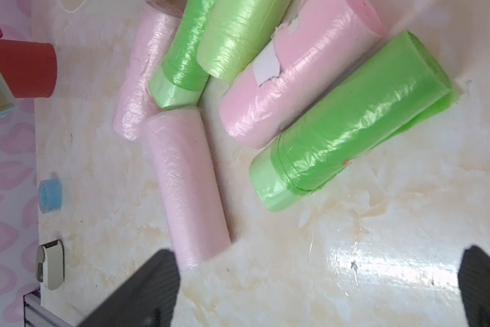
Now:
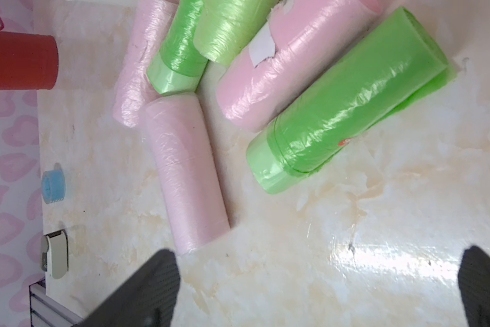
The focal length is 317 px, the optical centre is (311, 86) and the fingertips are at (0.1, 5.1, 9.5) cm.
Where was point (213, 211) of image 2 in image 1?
[214, 225]
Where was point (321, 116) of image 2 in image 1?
[325, 137]
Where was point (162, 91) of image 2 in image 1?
[164, 104]
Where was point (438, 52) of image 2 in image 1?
[441, 75]
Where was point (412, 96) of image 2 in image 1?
[416, 118]
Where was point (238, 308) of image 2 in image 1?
[238, 324]
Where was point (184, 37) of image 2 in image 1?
[187, 52]
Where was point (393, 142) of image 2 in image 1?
[396, 161]
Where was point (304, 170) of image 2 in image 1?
[307, 188]
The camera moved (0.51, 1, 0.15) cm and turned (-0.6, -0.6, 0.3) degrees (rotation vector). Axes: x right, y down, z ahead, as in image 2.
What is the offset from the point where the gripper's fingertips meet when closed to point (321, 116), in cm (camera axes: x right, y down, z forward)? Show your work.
In image 1: (325, 137)
Lens distortion: small, but non-square pixels can throw off triangulation
Estimated depth: about 20.0 cm
Right of the camera = (x - centre x) * depth / focal length = (321 - 311) * 20.0 / 317 = 0.6 cm
Down from the camera = (y - centre y) * depth / focal length = (116 - 86) * 20.0 / 317 = 1.9 cm
From the fingertips = (right, down, depth) - fingertips = (0.6, 1.9, 20.0) - (0.1, 5.1, 9.5) = (0.5, -3.2, 10.5) cm
Would the fingertips close on that exact spot? no
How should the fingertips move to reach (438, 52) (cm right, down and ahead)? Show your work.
In image 1: (441, 75)
Lens distortion: small, but non-square pixels can throw off triangulation
Estimated depth: about 17.8 cm
Right of the camera = (x - centre x) * depth / focal length = (438 - 311) * 17.8 / 317 = 7.1 cm
Down from the camera = (y - centre y) * depth / focal length = (52 - 86) * 17.8 / 317 = -1.9 cm
From the fingertips = (right, down, depth) - fingertips = (7.1, -1.9, 17.8) - (0.1, 5.1, 9.5) = (7.0, -7.0, 8.3) cm
Would the fingertips close on that exact spot? no
